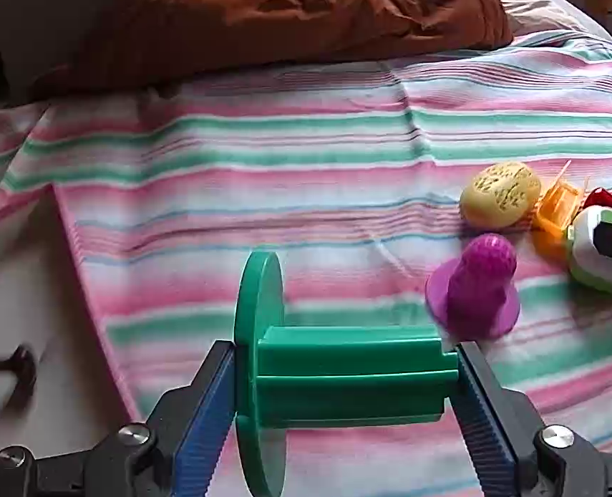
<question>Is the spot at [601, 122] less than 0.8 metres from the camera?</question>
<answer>yes</answer>
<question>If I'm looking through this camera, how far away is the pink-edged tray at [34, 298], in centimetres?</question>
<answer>24.1 centimetres</answer>
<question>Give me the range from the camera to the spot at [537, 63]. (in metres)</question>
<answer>0.411 metres</answer>
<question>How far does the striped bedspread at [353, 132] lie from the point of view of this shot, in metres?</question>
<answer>0.340 metres</answer>
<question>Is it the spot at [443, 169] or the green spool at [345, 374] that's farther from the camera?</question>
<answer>the spot at [443, 169]</answer>
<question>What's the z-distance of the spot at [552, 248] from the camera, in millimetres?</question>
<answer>262 millimetres</answer>
